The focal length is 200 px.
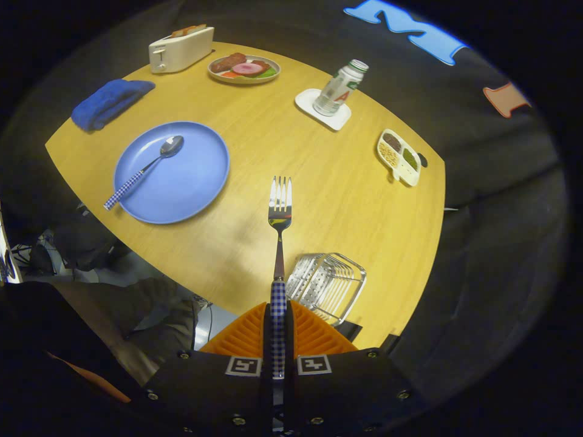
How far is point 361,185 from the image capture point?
0.389 m

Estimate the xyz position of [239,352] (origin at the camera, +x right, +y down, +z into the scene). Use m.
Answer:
(-0.024, 0.073, 0.071)

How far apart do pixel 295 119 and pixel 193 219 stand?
12.39 inches

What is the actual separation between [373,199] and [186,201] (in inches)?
13.95

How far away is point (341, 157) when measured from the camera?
15.42 inches

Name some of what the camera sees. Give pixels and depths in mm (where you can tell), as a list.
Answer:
- plate (190,182): 295 mm
- fork (280,209)
- spoon (147,169): 270 mm

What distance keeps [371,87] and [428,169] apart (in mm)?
345

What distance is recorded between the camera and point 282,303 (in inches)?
4.93

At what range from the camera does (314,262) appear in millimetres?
295

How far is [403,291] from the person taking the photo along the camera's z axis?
1.220ft

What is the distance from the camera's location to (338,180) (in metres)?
0.376

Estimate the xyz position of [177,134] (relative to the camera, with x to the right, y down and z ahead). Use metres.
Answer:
(-0.207, -0.181, 0.291)

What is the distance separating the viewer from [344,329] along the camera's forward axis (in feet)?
1.028

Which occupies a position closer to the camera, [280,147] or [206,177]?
[206,177]

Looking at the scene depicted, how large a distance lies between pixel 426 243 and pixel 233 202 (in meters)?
0.463

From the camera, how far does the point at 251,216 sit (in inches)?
12.49

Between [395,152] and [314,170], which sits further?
[395,152]
